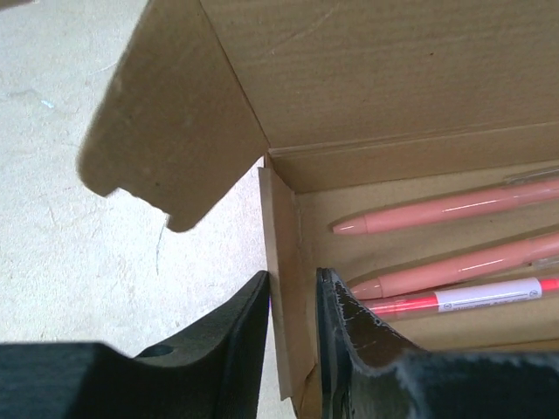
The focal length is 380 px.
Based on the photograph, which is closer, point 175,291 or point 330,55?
point 330,55

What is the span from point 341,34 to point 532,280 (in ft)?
0.501

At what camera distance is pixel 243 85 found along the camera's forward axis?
0.108 m

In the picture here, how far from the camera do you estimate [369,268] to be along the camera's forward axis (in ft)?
0.615

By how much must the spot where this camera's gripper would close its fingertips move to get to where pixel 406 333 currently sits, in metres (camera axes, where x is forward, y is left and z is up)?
(0.031, -0.056, -0.036)

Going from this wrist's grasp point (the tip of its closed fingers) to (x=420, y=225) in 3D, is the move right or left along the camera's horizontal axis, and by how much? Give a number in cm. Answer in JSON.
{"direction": "right", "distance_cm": 6.5}

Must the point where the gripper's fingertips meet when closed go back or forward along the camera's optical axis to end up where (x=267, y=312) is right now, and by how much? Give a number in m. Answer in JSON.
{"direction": "back", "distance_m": 0.036}

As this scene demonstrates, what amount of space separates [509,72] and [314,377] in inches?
5.81

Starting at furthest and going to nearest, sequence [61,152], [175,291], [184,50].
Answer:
1. [61,152]
2. [175,291]
3. [184,50]

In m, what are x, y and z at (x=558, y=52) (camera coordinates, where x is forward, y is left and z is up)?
(0.098, -0.079, 0.044)

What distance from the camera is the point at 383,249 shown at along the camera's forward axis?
0.188 meters

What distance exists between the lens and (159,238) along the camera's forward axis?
0.213 metres

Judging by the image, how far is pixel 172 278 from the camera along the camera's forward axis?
0.684 ft

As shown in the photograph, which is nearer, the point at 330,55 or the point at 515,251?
the point at 330,55

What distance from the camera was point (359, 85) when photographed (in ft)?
0.357

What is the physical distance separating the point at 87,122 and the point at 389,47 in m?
0.197

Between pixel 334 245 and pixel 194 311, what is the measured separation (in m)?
0.082

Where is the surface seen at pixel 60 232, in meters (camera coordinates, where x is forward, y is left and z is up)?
(0.225, 0.123, -0.013)

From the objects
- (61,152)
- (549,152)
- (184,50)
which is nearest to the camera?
(184,50)

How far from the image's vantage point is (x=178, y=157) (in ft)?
0.356

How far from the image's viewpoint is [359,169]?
17.2 cm

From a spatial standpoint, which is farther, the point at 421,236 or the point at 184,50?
the point at 421,236

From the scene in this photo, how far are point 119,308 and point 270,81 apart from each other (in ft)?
0.530

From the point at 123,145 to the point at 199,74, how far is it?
0.082 feet

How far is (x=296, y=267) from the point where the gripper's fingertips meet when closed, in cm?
3.1

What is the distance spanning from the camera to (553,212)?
175 mm

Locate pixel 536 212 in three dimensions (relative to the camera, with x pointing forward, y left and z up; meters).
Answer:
(0.176, -0.130, -0.002)
